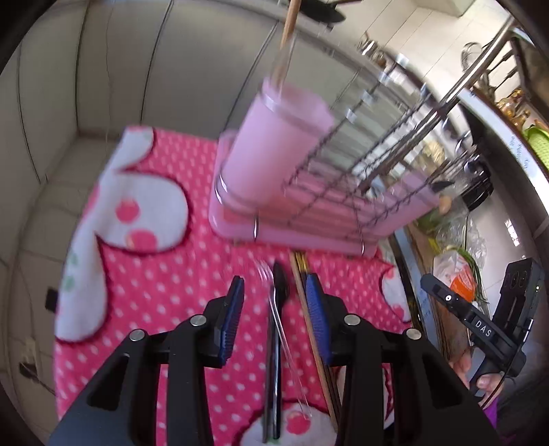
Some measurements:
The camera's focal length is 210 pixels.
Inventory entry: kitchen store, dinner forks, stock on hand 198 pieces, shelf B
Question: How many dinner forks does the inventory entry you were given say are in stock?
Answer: 198 pieces

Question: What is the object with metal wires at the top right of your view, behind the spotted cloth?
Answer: It is a dish rack with a pink base.

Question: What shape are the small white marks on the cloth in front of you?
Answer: Round dots

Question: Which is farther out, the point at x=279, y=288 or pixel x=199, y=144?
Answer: Pixel x=199, y=144

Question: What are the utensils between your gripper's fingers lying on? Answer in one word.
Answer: Cloth

